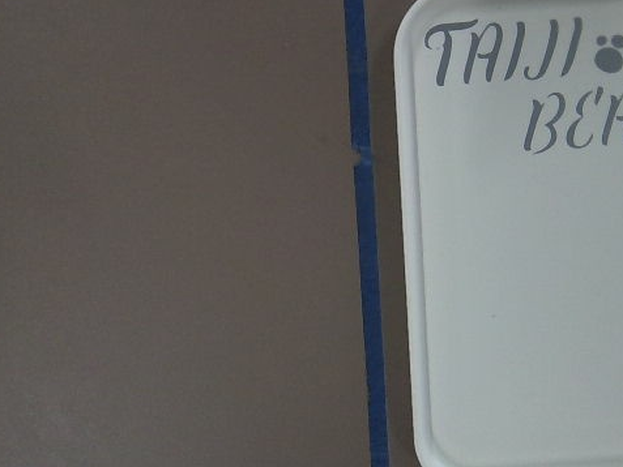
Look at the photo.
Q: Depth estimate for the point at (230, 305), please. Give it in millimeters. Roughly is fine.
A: 326 mm.
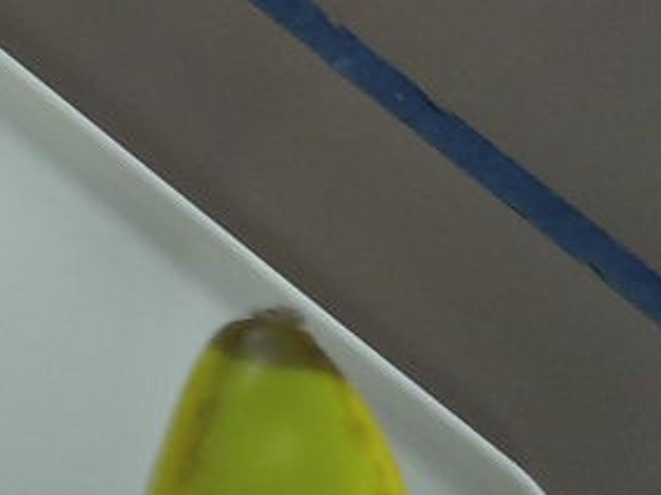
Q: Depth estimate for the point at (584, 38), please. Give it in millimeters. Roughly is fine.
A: 281 mm.
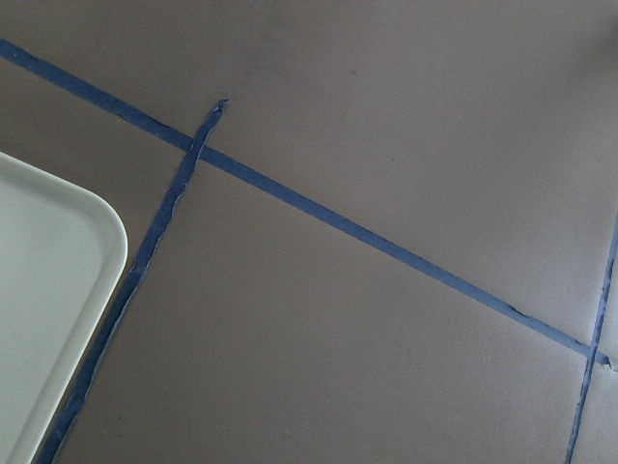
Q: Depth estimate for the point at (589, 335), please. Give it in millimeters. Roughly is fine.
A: 423 mm.
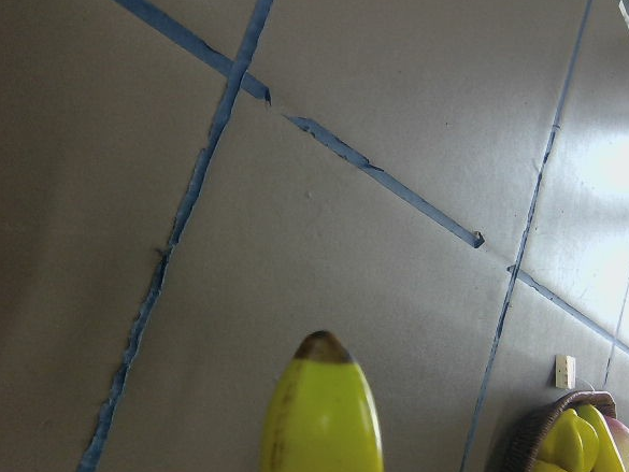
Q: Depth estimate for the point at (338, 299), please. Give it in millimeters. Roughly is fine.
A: 364 mm.
